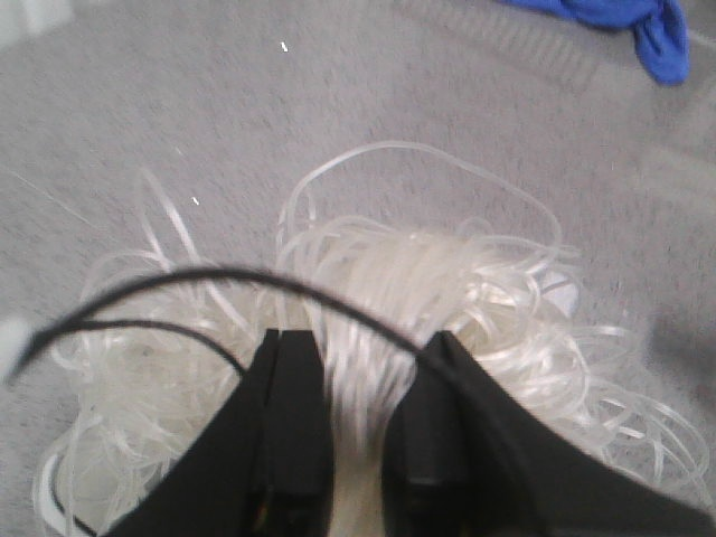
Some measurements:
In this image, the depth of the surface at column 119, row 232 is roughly thirty-eight centimetres.
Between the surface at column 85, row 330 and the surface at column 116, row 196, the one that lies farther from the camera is the surface at column 116, row 196.
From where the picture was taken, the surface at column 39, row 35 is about forty-nine centimetres away.
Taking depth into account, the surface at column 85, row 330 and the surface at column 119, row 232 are eight centimetres apart.
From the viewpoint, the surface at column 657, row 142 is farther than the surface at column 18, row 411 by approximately twenty-seven centimetres.
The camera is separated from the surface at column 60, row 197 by thirty-nine centimetres.
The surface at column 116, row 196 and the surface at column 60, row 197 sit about four centimetres from each other.
